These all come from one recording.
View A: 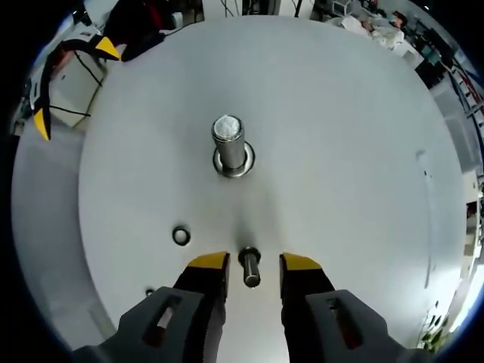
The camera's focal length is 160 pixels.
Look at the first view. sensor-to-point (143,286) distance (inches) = 4.9
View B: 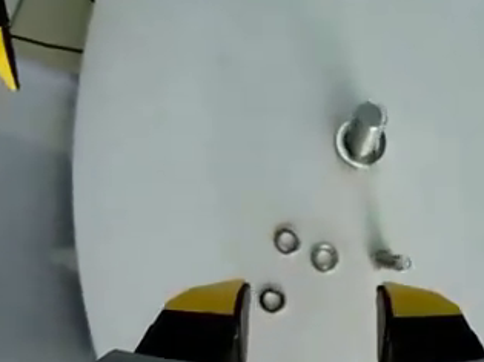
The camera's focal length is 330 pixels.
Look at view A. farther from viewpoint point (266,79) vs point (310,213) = point (266,79)
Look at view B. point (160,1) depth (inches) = 12.1
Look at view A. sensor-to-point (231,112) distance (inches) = 6.5
